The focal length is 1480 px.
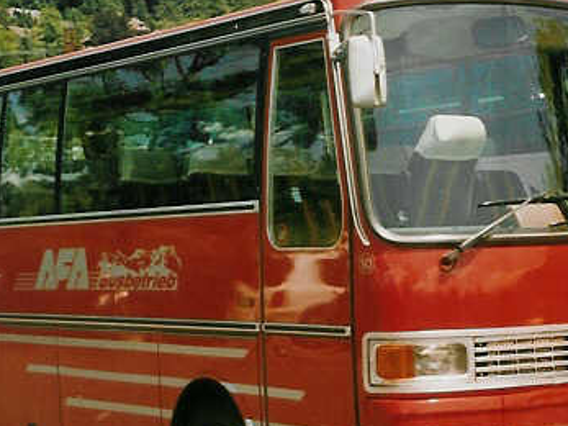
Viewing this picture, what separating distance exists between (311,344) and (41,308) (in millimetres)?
3611

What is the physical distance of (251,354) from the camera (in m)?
8.75

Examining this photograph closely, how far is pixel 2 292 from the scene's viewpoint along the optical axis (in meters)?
11.8

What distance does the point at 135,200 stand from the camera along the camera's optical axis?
10.1 meters

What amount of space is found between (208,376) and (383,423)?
5.97 ft

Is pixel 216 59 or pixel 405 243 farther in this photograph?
pixel 216 59

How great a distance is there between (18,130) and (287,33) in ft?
12.5

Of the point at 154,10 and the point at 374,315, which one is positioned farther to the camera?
the point at 154,10

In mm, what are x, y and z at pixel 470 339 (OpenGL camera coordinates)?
(976, -662, -7725)

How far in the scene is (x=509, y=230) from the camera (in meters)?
7.92

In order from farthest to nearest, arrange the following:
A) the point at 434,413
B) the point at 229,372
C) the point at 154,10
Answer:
the point at 154,10 → the point at 229,372 → the point at 434,413

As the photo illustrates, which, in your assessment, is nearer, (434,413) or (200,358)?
(434,413)

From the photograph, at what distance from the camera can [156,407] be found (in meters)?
9.79

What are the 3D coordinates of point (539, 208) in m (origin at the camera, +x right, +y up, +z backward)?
(1.40, 0.02, -8.08)

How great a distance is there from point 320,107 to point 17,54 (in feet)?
178

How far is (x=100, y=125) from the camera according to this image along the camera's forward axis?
35.0 ft

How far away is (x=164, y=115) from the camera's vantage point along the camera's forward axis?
991cm

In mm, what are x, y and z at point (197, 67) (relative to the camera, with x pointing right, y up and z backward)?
(-569, 950, -9659)

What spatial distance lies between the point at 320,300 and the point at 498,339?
101 cm

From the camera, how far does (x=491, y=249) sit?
25.7 feet

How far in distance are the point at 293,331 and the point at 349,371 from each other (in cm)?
60

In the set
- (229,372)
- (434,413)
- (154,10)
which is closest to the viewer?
(434,413)

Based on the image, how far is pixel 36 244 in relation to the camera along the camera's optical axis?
11.3 metres
